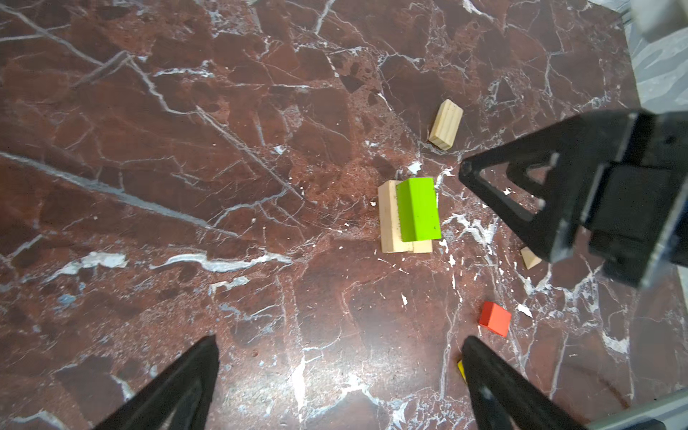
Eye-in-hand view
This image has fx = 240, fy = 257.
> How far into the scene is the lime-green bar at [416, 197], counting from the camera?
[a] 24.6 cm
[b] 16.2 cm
a
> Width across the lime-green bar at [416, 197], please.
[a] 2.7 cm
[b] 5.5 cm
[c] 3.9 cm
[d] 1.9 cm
c
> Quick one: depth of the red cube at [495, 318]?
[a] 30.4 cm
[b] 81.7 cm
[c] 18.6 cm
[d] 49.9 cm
a
